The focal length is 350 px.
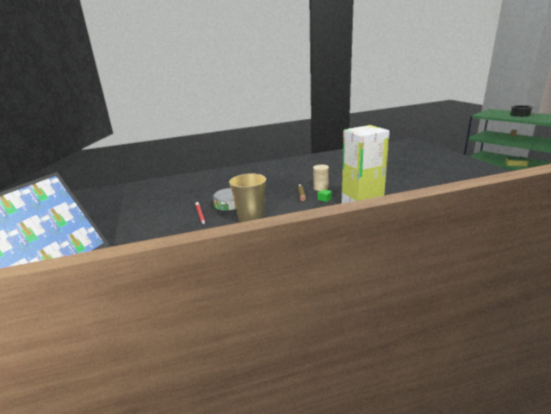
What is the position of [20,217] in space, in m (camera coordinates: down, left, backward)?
(0.021, 0.511, -0.680)

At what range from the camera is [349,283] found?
41.3 centimetres

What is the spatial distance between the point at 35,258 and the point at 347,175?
694 mm

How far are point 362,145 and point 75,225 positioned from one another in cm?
65.5

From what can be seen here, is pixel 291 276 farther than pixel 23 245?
No

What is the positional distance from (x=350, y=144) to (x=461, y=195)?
0.43 metres

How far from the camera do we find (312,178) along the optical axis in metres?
1.13

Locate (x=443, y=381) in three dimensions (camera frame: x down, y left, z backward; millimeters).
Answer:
(262, -252, -548)

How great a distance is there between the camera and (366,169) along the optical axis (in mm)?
816

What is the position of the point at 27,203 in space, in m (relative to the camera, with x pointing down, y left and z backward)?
(-0.008, 0.510, -0.701)

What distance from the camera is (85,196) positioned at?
1109 mm

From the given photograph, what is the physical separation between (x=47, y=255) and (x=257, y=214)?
0.46 m

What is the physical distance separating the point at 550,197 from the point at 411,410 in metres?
0.36

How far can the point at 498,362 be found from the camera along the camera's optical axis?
1.873ft

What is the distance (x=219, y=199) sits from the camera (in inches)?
36.97

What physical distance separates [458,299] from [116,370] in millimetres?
426

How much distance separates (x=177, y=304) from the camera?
0.35 metres

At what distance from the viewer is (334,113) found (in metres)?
2.75

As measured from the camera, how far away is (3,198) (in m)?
0.67
